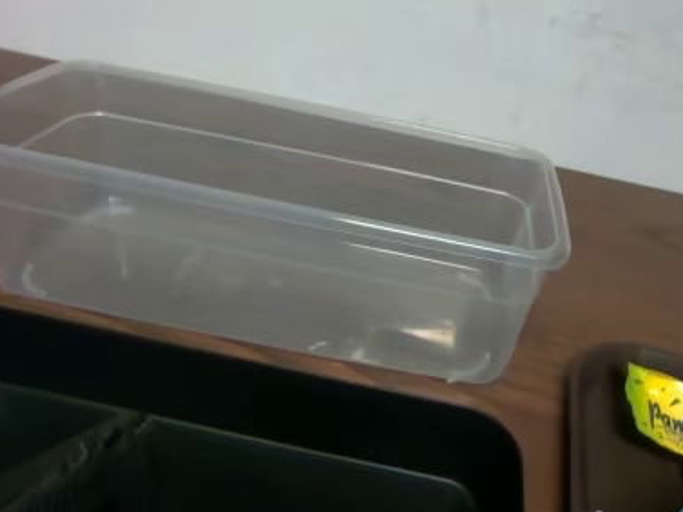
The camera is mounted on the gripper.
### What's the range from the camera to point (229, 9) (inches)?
About 23.1 inches from the camera.

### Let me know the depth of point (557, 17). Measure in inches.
20.1 inches or so.

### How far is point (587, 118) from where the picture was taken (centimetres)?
55.0 centimetres, roughly.

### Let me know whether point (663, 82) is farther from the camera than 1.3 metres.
no

